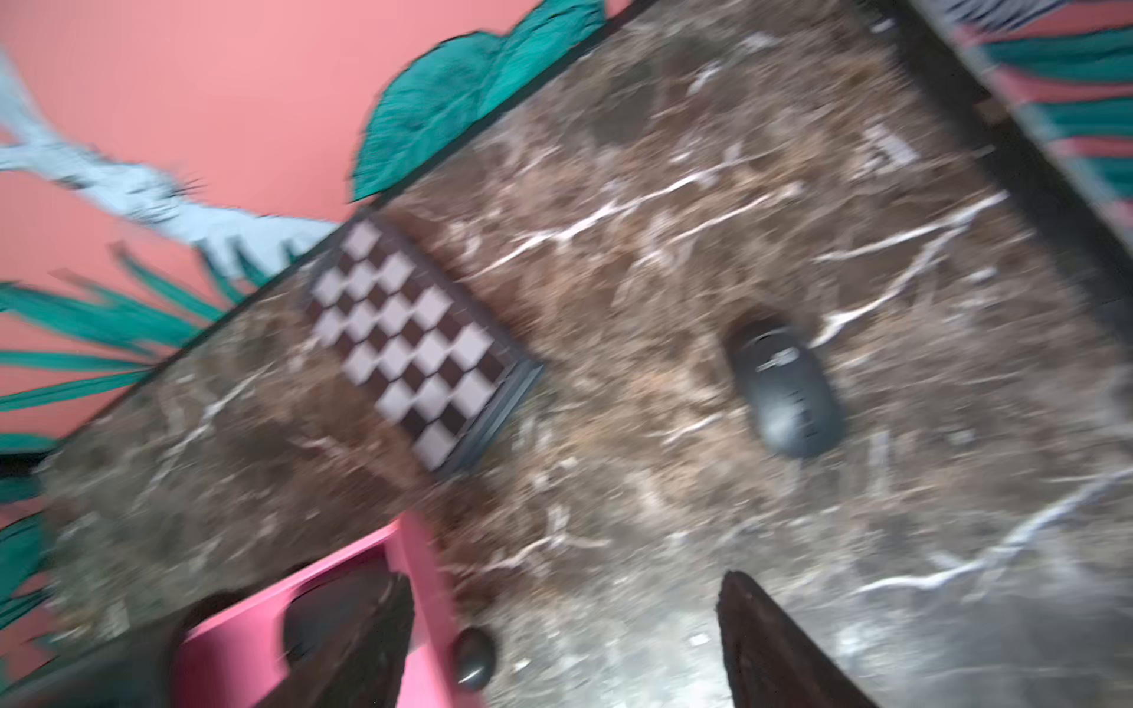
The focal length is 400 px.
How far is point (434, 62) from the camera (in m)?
0.362
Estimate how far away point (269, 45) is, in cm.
30.1
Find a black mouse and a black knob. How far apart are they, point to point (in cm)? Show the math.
Black mouse: pixel (785, 389), depth ≈ 27.8 cm
Black knob: pixel (474, 647), depth ≈ 22.5 cm
Offset across the image ≈ 24.6 cm
Depth offset = 27.8 − 22.5 = 5.3 cm
Straight-line distance = √(offset across the image² + depth offset²) = √(24.6² + 5.3²) = 25.2 cm
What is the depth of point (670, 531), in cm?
31.5
